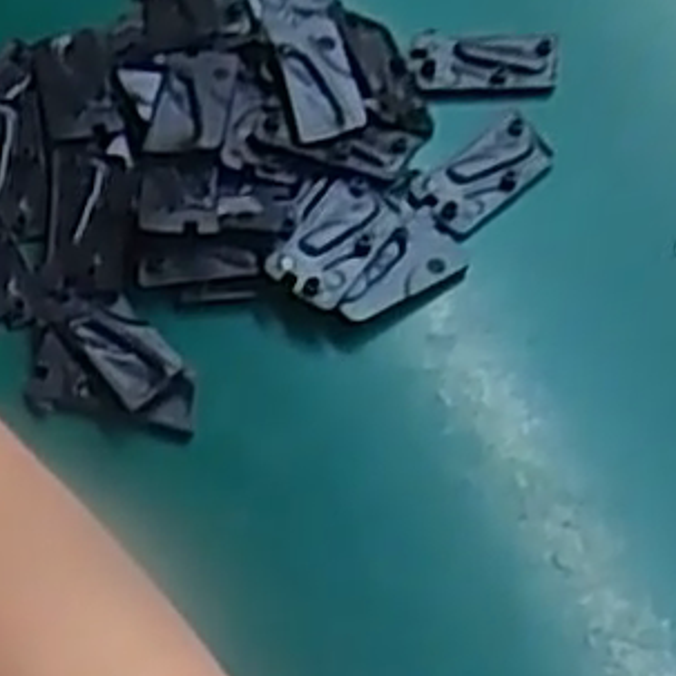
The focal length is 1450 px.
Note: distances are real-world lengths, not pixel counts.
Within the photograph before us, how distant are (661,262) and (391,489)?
0.264ft

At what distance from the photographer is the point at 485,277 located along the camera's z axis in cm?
31.7

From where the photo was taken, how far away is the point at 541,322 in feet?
1.019

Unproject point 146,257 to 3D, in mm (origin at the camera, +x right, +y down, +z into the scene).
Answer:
(-40, -17, 303)

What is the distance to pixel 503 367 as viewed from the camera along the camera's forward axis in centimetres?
30.3

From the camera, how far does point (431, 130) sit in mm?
334

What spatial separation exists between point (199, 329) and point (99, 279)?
0.076 feet

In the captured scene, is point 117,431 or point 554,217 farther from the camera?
point 554,217

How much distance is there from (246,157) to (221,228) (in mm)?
20

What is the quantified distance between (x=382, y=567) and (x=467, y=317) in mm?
60

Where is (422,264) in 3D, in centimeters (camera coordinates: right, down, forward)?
(1.8, -1.5, 31.3)

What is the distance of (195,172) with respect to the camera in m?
0.308

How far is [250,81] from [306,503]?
0.325 ft

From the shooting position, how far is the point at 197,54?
328mm

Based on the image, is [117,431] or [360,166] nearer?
[117,431]

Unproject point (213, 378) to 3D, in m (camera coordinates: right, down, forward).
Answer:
(-0.026, 0.008, 0.297)

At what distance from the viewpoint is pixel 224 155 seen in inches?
12.30

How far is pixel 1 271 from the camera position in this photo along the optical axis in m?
0.304

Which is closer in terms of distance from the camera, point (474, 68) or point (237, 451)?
point (237, 451)

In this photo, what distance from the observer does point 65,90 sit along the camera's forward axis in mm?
324

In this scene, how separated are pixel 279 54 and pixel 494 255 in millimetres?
65
